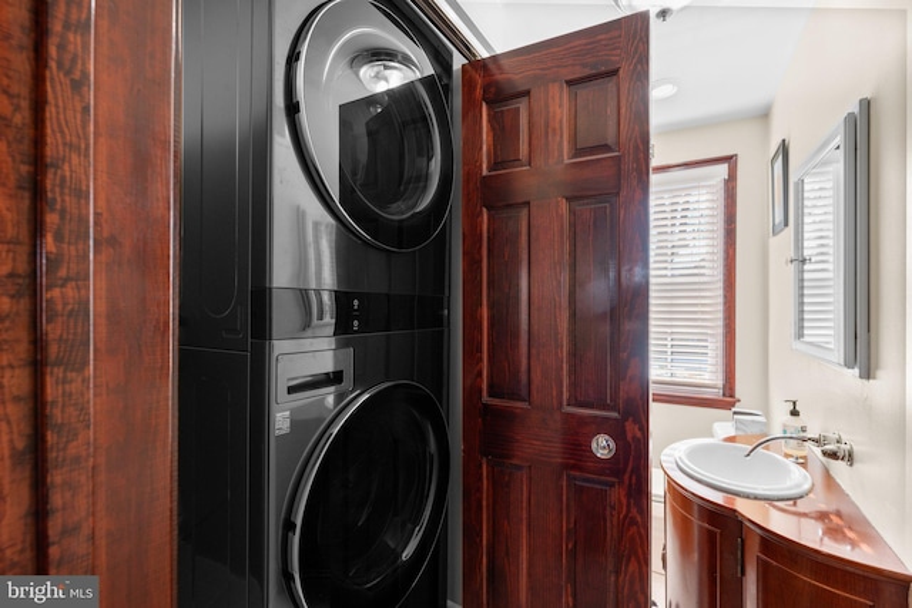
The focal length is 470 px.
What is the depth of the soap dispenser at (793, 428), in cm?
196.5
